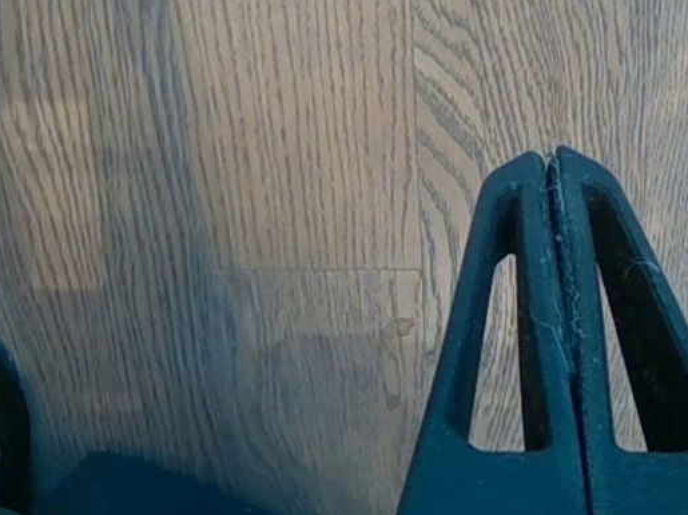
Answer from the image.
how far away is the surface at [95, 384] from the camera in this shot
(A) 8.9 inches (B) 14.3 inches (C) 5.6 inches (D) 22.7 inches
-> D
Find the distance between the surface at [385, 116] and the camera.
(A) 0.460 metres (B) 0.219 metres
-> A
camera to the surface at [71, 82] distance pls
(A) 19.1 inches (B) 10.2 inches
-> A
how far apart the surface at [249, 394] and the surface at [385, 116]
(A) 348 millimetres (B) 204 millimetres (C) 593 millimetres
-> B
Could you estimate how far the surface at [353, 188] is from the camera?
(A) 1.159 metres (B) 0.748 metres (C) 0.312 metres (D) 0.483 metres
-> D
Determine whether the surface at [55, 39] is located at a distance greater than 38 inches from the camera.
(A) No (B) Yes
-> A
